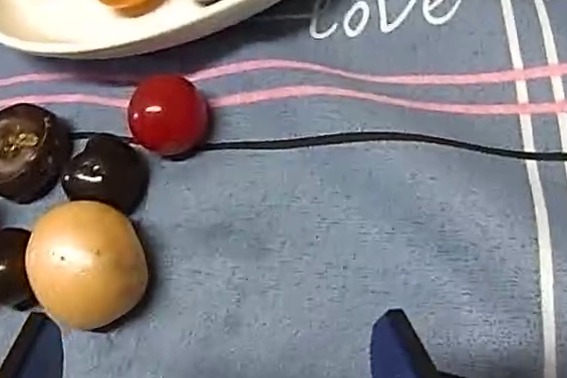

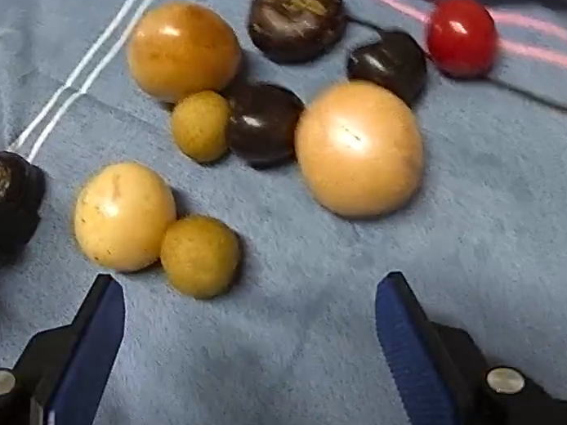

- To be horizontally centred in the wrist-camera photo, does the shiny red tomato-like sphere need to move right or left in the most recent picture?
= left
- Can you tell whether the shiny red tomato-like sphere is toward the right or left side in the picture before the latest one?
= left
